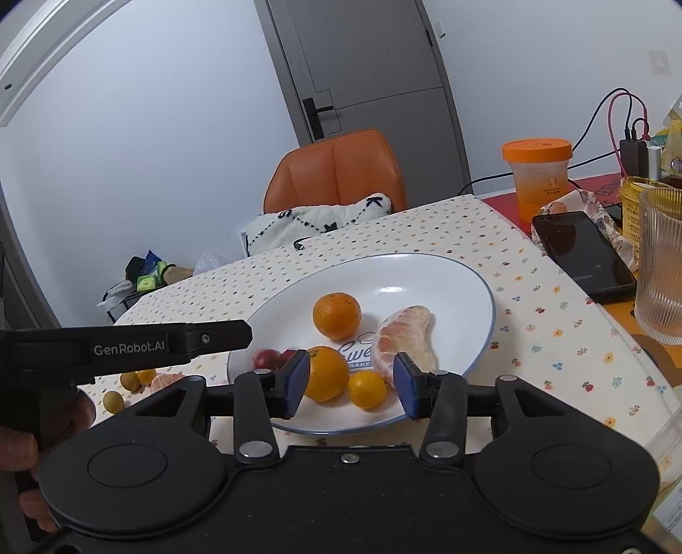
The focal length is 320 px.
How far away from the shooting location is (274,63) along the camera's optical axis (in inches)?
54.48

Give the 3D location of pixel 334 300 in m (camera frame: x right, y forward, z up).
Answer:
(-0.013, 0.262, -0.015)

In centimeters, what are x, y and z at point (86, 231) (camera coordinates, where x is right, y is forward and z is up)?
(-189.4, 168.4, 36.5)

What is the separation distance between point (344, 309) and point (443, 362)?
9.0 cm

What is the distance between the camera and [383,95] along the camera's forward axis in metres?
1.501

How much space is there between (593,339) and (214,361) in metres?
0.344

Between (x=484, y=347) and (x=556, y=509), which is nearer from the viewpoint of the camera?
(x=556, y=509)

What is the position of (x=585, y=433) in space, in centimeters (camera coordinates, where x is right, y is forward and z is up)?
(5.3, 5.1, -3.4)

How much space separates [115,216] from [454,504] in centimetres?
232.3

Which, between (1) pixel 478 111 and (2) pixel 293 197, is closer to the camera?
(2) pixel 293 197

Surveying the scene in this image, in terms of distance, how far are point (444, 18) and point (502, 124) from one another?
0.667 m

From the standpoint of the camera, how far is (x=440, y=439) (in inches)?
2.38

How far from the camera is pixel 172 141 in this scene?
1.521m

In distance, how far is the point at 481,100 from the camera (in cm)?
120.9

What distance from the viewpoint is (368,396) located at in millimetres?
190

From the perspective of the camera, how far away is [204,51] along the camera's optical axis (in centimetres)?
130.6

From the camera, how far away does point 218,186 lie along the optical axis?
1.673 metres

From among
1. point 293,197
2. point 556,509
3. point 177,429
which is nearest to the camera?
point 556,509

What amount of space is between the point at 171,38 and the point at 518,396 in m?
2.156

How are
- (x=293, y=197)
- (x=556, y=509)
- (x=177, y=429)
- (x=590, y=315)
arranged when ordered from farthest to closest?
(x=293, y=197)
(x=590, y=315)
(x=177, y=429)
(x=556, y=509)

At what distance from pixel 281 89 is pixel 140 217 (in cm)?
118.3

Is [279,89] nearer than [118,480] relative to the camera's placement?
No

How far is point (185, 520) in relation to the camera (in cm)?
3.4
